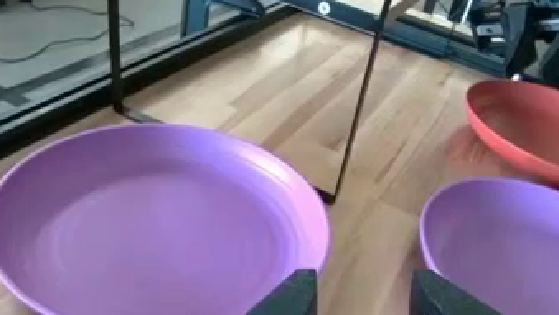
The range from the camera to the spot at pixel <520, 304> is 34 centimetres.
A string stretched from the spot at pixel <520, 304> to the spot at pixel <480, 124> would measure 20 centimetres.
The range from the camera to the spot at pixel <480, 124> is 49 centimetres.
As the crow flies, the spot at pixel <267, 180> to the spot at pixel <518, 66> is 27 centimetres.
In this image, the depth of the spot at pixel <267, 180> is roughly 39 centimetres.
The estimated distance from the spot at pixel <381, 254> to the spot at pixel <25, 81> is 223 centimetres.
